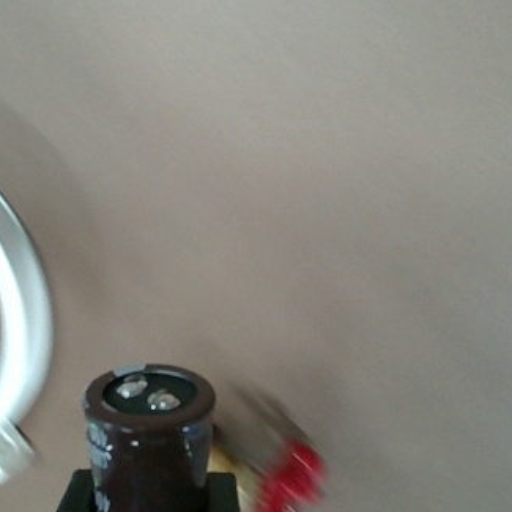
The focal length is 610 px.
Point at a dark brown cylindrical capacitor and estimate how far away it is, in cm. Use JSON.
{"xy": [150, 479], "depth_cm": 12.6}
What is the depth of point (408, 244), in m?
0.23
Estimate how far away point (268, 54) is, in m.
0.22
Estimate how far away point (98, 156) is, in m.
0.25
